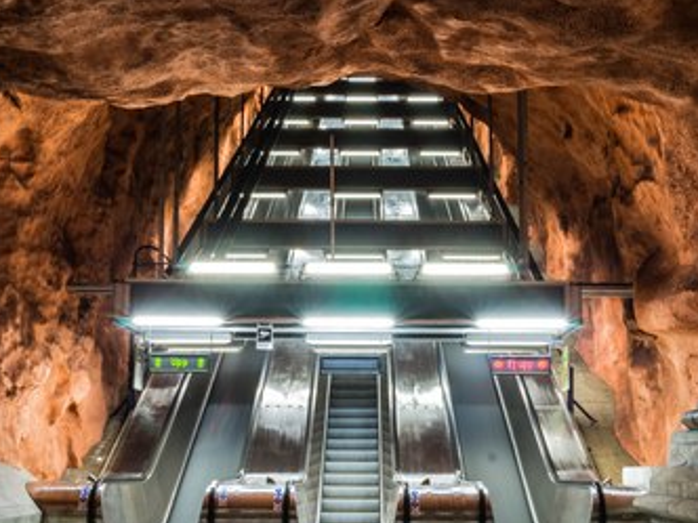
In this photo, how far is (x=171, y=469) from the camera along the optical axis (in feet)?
37.9

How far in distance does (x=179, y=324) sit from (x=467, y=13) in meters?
5.37

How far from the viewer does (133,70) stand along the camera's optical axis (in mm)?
6764

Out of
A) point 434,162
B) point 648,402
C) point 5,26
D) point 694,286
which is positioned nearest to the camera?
point 5,26

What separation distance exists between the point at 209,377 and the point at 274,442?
2719 mm

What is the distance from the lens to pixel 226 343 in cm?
1102

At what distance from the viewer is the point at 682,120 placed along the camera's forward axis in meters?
7.38

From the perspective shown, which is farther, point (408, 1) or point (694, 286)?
point (694, 286)

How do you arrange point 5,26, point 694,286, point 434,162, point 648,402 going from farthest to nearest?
point 434,162, point 648,402, point 694,286, point 5,26

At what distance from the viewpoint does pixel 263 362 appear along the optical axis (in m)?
14.3

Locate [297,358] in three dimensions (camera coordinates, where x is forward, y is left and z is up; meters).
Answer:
(13.89, 0.81, -1.52)

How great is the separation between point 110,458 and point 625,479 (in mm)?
6453

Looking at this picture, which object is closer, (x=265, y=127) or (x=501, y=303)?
(x=501, y=303)

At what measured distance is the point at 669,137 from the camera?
833 centimetres

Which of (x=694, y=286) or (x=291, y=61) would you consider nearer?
(x=291, y=61)

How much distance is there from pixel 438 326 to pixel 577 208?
184 inches

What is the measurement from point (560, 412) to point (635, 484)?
8.12 feet

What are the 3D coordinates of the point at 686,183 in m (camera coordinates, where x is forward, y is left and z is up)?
(8.83, -3.38, 0.78)

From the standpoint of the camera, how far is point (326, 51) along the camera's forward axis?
6.83m

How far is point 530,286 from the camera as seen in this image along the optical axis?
9.94 meters

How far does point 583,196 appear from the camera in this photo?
43.6ft

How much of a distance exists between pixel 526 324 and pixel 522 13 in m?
4.79

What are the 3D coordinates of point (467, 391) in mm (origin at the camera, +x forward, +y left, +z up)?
(13552, -1831, -2010)
